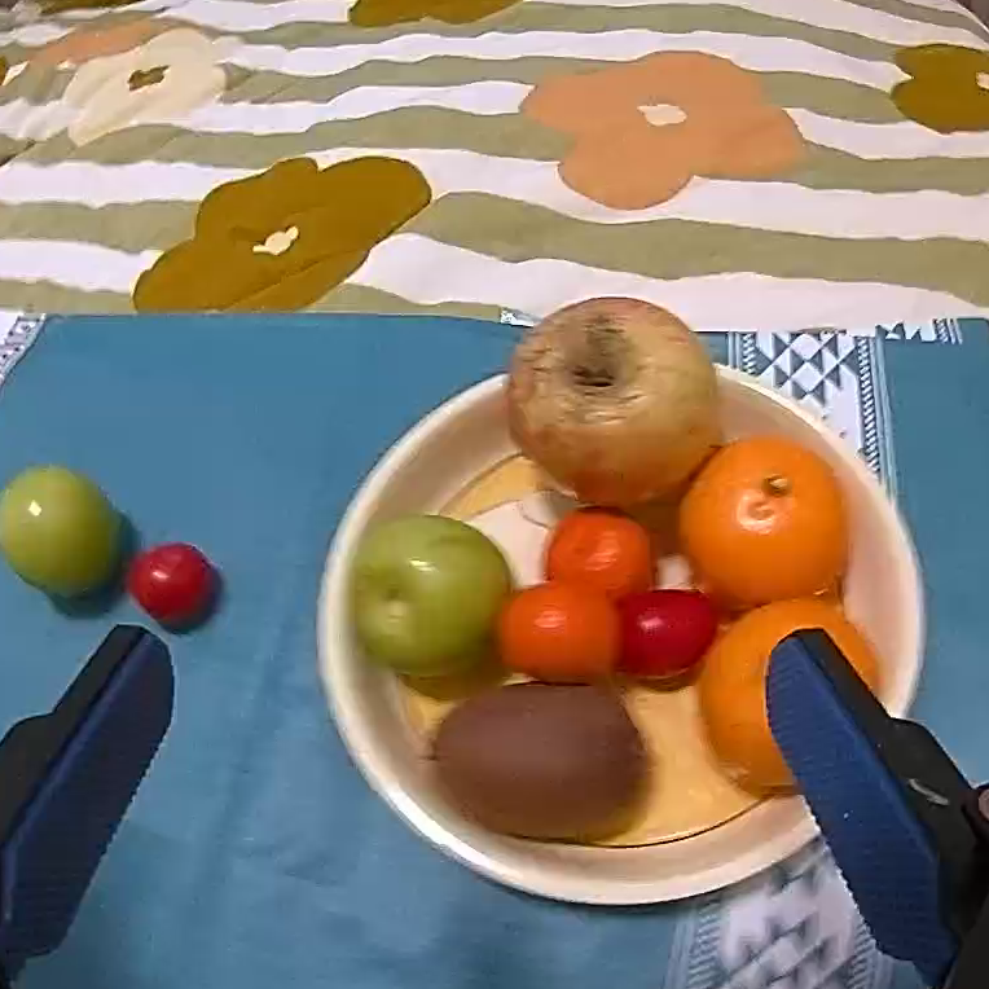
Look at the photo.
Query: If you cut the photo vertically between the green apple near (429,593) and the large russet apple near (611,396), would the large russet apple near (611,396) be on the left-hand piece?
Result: No.
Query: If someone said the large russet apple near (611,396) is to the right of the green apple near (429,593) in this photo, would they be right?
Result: Yes.
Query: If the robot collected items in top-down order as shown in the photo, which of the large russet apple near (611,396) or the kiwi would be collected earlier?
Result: The large russet apple.
